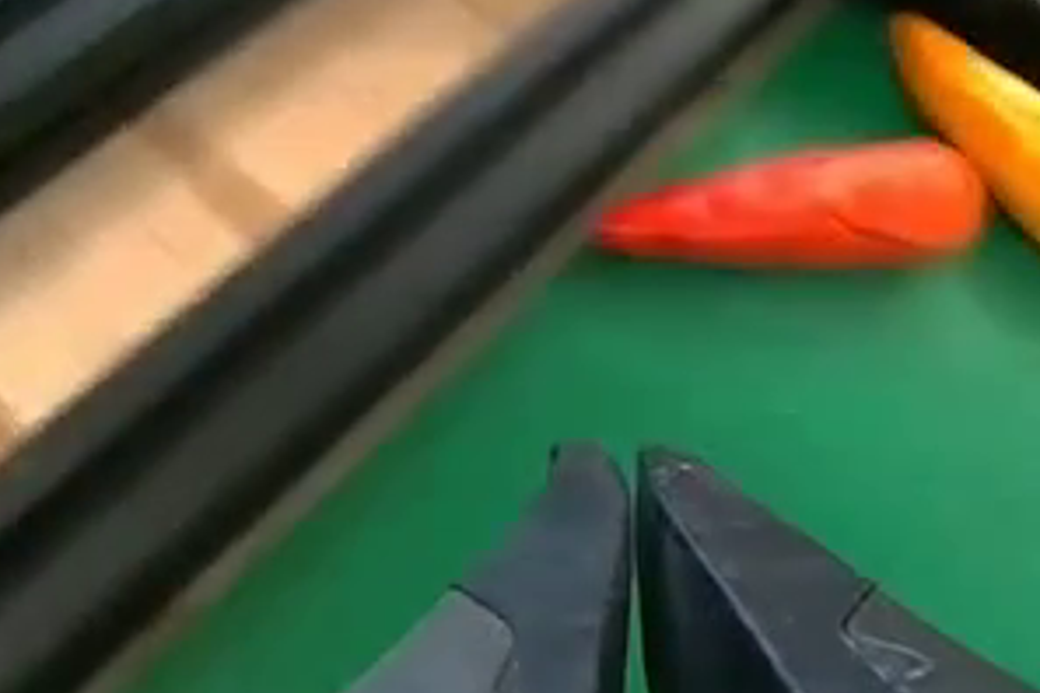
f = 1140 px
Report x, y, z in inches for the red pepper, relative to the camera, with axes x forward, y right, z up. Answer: (6.2, 1.9, 0.5)
